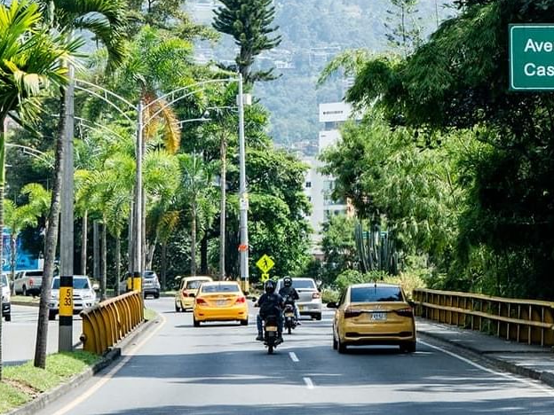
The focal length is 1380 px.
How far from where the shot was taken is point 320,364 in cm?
2787

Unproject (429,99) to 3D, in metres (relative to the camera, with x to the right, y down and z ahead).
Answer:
(3.16, -2.24, 28.79)

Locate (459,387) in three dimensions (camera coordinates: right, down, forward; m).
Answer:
(2.89, 2.85, 22.08)

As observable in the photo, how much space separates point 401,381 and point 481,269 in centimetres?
2114

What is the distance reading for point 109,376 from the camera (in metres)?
25.0

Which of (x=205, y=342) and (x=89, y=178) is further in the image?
(x=89, y=178)

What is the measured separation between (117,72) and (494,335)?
42.8 m

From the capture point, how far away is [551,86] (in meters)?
24.2

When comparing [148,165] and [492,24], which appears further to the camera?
[148,165]

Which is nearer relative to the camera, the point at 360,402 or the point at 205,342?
the point at 360,402

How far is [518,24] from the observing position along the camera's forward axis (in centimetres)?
2502

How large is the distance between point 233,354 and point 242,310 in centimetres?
1380

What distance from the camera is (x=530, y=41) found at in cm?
2433

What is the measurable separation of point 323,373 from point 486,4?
869 centimetres

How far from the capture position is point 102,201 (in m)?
72.4

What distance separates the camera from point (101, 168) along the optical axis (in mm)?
74820

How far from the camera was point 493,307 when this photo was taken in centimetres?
3695

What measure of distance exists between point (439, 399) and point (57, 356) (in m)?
8.24

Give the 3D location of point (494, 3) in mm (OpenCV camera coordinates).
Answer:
(4343, -4095, 27709)

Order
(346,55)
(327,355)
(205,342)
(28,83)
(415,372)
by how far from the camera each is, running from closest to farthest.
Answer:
1. (28,83)
2. (415,372)
3. (327,355)
4. (205,342)
5. (346,55)

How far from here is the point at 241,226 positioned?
72773 mm

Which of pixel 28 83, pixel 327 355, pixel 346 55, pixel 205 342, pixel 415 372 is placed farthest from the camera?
pixel 346 55

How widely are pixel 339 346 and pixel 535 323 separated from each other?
4.45 m
